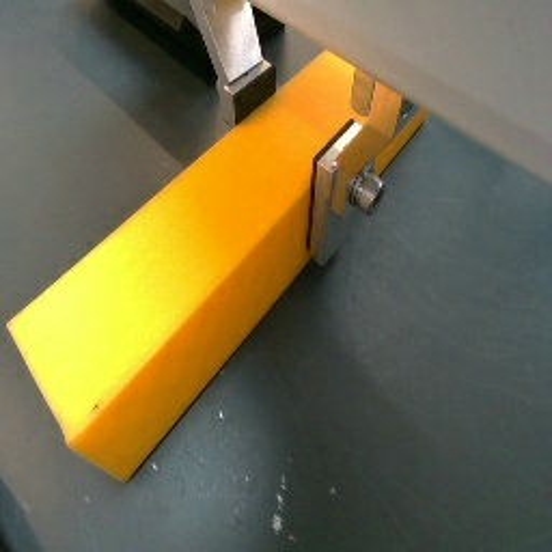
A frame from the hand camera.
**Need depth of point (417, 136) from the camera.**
18.5 cm

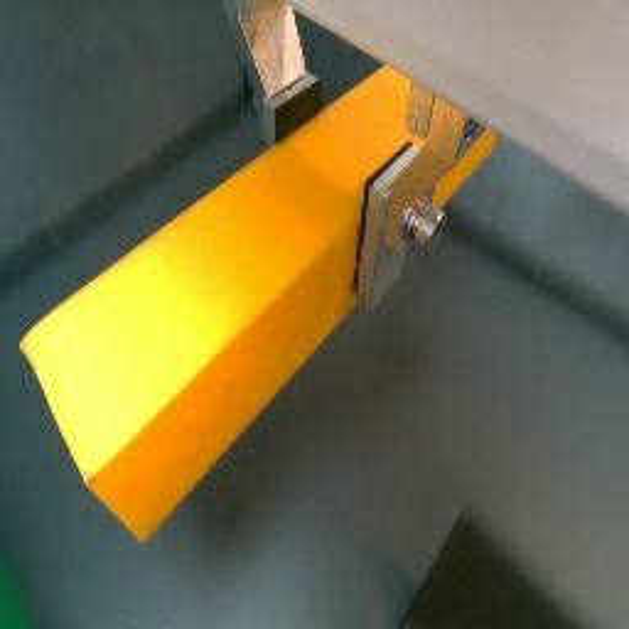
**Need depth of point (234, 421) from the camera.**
11.1 cm

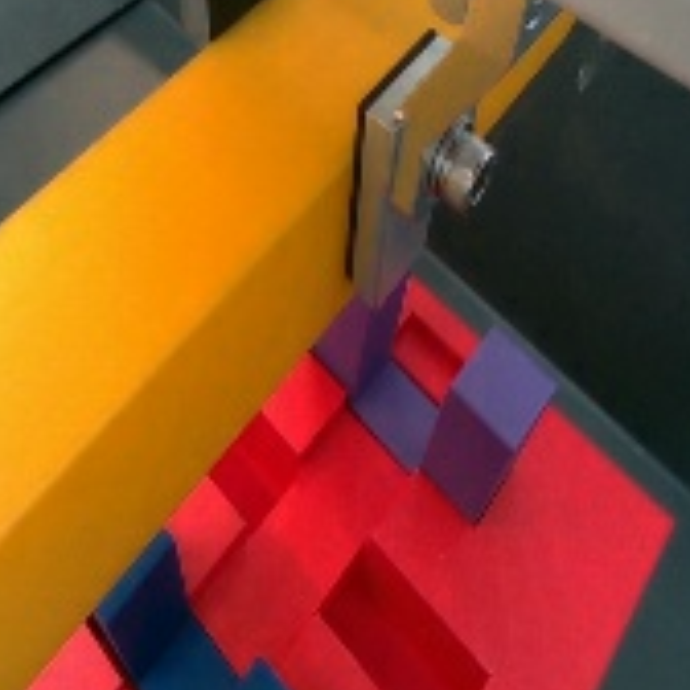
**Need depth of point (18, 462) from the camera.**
8.3 cm

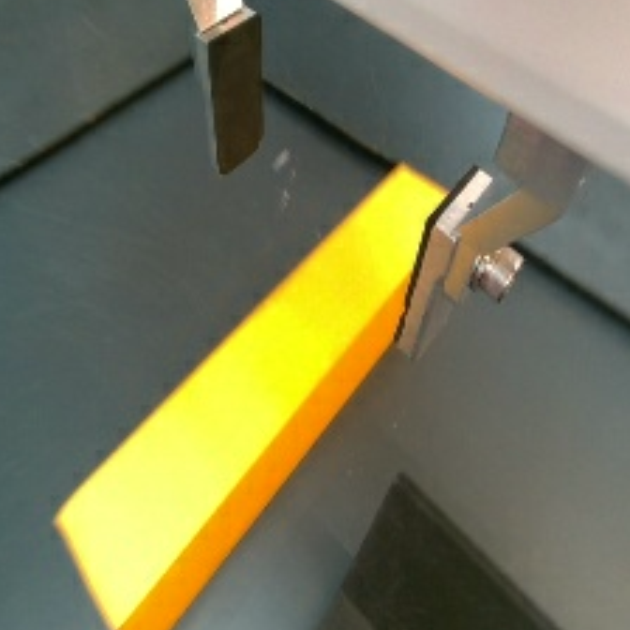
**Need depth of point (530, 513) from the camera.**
18.7 cm

